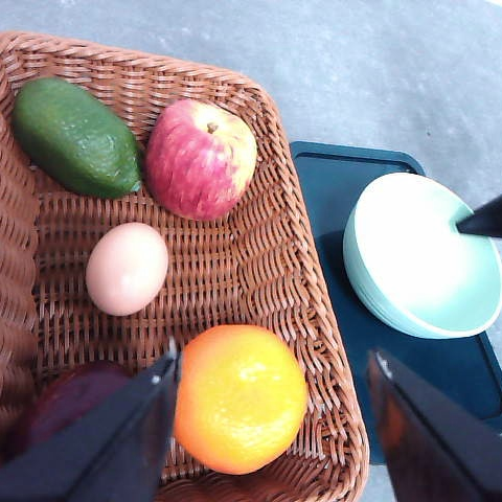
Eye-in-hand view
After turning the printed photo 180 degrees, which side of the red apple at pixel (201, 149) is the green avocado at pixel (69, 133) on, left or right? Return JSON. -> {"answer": "right"}
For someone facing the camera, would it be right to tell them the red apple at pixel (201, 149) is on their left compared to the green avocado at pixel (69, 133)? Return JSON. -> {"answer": "yes"}
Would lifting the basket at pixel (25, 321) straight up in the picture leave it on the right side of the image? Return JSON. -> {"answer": "no"}
